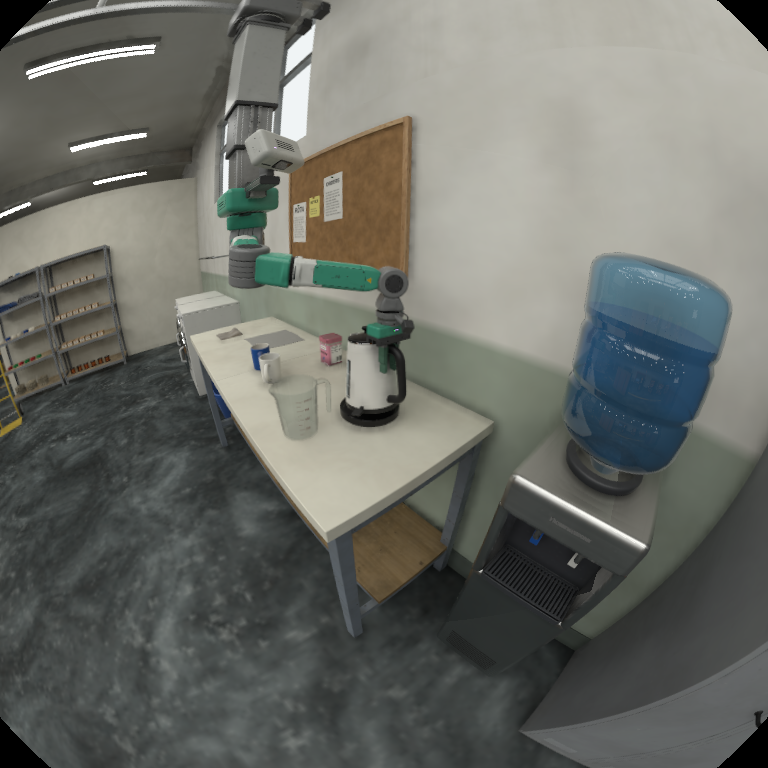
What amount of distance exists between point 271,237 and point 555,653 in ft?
8.856

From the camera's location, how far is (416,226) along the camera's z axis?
895 millimetres

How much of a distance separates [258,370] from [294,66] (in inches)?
81.22

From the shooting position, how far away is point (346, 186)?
105.3cm

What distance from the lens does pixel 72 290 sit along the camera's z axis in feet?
8.931

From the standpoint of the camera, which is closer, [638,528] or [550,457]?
[638,528]

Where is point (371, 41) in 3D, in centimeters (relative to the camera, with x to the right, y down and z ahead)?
(-5.1, -138.8, 67.5)

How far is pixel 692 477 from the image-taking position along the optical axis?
44.1 centimetres

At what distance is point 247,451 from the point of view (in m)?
2.002

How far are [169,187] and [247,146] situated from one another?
4641 mm

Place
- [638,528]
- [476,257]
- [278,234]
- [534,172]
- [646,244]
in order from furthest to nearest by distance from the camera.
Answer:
[278,234], [476,257], [534,172], [646,244], [638,528]

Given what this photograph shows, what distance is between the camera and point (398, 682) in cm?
76.2

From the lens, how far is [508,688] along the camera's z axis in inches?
27.01

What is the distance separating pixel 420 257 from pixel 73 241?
5.207 metres

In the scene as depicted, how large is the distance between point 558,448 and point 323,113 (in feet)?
5.301

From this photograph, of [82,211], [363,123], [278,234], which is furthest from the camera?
[82,211]

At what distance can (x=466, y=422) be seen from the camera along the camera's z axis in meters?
0.886

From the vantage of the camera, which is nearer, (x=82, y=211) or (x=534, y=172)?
(x=534, y=172)

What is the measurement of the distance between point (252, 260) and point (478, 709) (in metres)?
1.605

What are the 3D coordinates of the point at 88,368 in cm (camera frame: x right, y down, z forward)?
(-440.9, -23.1, 305.5)

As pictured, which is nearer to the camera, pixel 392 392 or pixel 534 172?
pixel 534 172

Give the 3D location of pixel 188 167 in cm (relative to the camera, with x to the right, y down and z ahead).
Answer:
(-386.2, -427.7, 410.5)

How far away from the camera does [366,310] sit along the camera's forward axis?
1.214m
